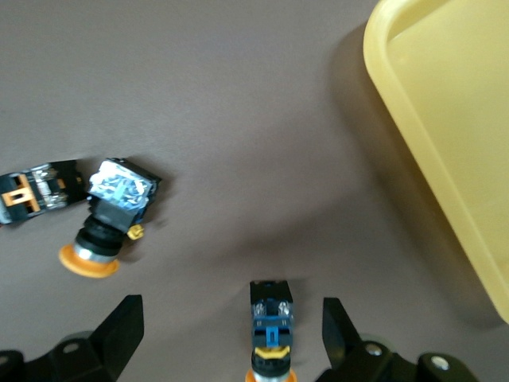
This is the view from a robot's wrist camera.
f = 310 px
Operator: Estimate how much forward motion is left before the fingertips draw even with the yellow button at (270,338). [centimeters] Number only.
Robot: 4.1
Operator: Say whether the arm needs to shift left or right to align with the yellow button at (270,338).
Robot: right
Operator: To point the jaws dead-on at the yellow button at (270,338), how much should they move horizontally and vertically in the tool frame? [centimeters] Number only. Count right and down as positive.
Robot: (2.1, 4.6)
